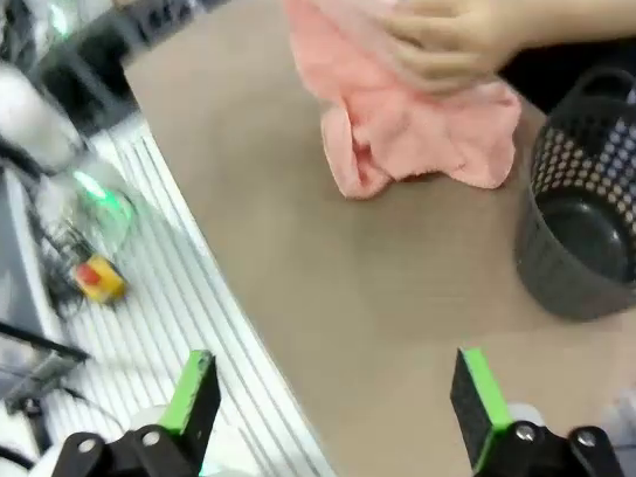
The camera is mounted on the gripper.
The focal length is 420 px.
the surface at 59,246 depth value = 89 cm
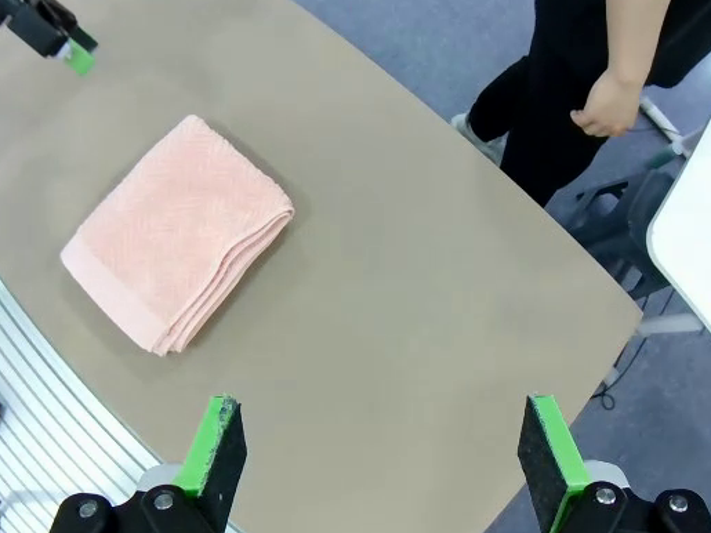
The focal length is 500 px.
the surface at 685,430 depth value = 161 cm
